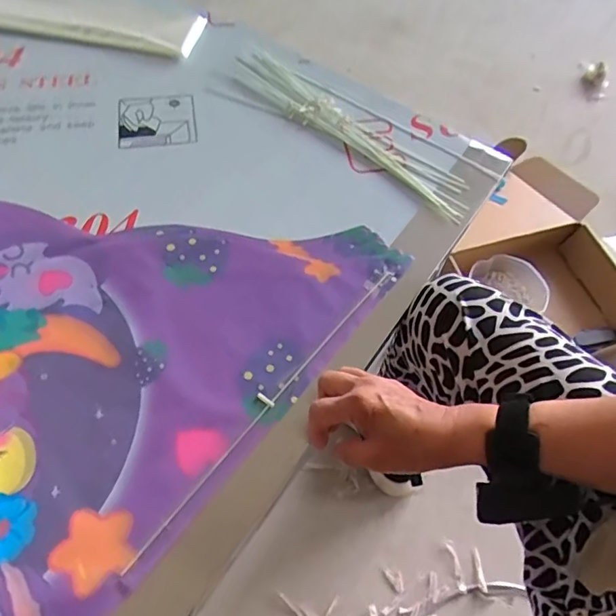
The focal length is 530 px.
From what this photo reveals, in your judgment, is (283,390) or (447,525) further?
(447,525)

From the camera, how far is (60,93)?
0.68 meters

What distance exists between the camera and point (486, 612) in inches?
30.78

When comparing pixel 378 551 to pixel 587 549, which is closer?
pixel 587 549

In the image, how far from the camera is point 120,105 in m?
0.67

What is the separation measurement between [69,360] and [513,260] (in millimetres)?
880

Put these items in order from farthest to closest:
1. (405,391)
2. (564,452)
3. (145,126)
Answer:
(145,126), (405,391), (564,452)

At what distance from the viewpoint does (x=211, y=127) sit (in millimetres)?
655

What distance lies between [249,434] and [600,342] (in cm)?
82.4

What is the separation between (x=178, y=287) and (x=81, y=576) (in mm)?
264

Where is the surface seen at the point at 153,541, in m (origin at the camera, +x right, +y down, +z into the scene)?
(-0.120, 0.182, 0.409)

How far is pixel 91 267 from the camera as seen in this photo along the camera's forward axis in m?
0.53

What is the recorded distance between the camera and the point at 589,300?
116.3 cm

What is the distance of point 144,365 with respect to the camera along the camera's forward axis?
1.587 feet

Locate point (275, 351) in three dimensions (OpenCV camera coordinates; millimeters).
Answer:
(-31, 41, 501)

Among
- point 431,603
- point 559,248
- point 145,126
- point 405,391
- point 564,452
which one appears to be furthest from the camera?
point 559,248

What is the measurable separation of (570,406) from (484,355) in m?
0.10

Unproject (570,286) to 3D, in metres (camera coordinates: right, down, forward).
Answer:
(0.570, -0.046, 1.139)

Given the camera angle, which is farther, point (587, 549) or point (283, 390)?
point (283, 390)

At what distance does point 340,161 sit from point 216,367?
30.5 centimetres

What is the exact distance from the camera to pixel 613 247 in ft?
3.57

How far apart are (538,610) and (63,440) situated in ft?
1.33

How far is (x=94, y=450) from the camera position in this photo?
44.5cm
